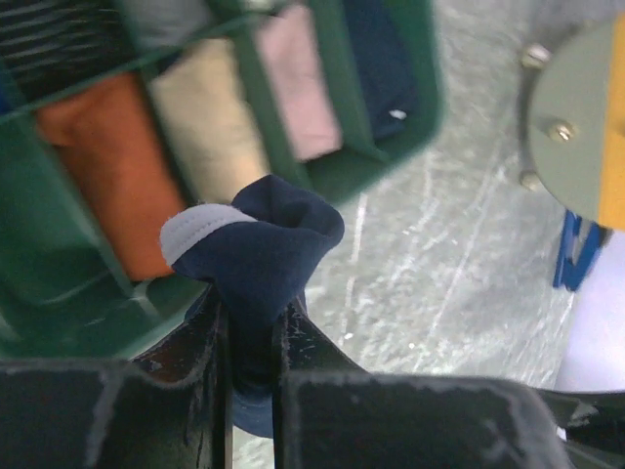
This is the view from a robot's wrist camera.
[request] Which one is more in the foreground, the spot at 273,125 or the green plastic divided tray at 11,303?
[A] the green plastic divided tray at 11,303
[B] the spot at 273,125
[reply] A
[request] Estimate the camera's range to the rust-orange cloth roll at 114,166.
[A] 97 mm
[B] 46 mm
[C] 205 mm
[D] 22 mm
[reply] C
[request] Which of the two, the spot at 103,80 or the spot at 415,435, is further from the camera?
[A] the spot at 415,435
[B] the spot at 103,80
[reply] B
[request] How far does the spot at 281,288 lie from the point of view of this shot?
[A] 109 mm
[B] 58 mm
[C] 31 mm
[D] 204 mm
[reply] A
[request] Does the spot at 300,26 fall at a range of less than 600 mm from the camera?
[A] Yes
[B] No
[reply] A
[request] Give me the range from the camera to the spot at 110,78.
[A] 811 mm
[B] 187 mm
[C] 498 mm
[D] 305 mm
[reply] B
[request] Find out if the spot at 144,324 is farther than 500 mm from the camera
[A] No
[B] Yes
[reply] A
